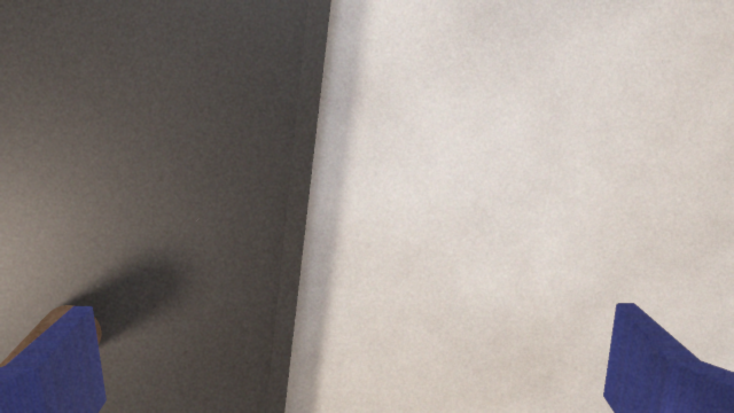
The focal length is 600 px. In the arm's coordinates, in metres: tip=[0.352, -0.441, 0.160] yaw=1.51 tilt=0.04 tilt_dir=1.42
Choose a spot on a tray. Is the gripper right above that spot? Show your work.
Tray: pixel (162, 188)
Going straight down, the gripper lands at: (344, 186)
Error right in the picture ≈ -0.073 m
Error up in the picture ≈ 0.001 m
Picture right, in the arm's axes = (cos(yaw), sin(yaw)) = (cos(1.51), sin(1.51)) = (0.061, 0.998)
Picture up, in the arm's axes = (-sin(yaw), cos(yaw)) = (-0.998, 0.061)
Move = error right × picture right + error up × picture up = -0.073 × (0.061, 0.998) + 0.001 × (-0.998, 0.061) = (-0.005, -0.073) m
Target = tip + move = (0.352, -0.441) + (-0.005, -0.073) = (0.347, -0.514) m
Length of the move = √((-0.005)² + (-0.073)²) = 0.073 m
Lined up (within 0.02 m)? 0.073 ≥ 0.02, so no
